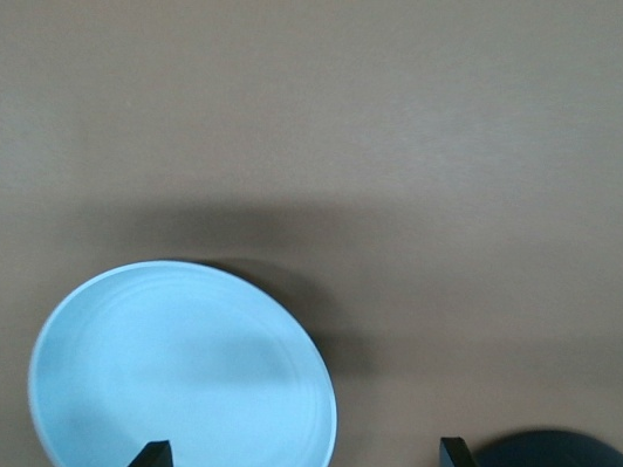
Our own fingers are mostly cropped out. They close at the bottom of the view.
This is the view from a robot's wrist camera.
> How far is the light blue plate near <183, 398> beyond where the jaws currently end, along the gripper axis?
Close to 14.6 centimetres.
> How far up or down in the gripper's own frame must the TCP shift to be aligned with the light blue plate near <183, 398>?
The gripper should go 3.7 centimetres down.
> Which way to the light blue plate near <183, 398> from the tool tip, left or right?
The light blue plate near <183, 398>? left.
